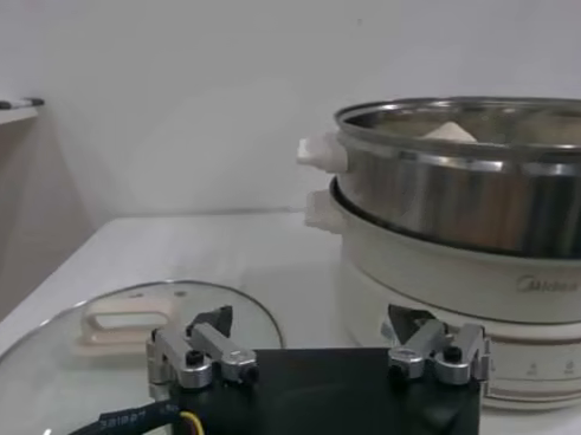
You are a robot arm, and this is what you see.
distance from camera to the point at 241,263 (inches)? 23.3 in
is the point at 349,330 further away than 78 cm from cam nope
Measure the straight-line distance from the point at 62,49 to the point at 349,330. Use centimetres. 66.3 cm
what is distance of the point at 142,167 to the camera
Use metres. 0.744 m
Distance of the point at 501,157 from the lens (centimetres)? 24.8 cm
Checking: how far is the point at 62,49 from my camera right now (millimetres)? 667 mm
